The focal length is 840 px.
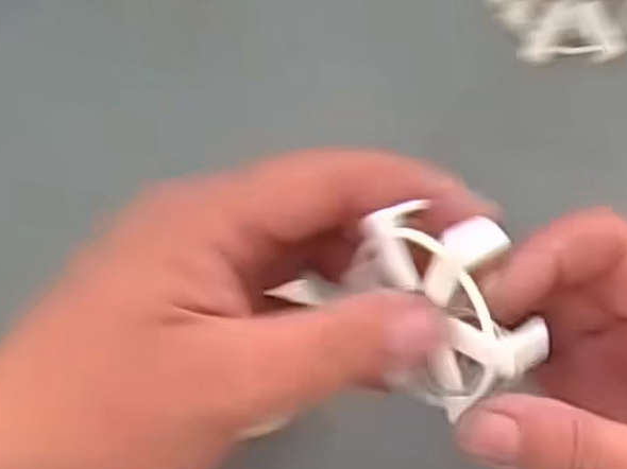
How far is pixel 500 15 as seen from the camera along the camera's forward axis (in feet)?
1.034

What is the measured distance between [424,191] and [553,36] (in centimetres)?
12.4

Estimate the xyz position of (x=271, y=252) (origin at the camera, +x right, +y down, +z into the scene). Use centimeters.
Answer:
(-1.1, 0.5, 22.2)

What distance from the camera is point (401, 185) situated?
0.227 meters

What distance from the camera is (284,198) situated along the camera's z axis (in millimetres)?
220

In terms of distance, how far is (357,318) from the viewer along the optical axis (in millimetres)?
213

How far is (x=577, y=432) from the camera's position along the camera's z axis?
0.209 m

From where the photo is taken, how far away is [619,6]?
30.9cm

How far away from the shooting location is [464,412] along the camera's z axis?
216mm

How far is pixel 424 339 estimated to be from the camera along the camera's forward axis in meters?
0.218

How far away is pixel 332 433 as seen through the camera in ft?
1.107

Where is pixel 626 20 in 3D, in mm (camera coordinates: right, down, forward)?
(119, -81, 308)

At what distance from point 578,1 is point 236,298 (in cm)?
18.6

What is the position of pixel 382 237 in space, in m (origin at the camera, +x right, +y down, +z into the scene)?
(0.019, 0.001, 0.223)

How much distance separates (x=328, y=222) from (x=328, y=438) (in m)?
0.140
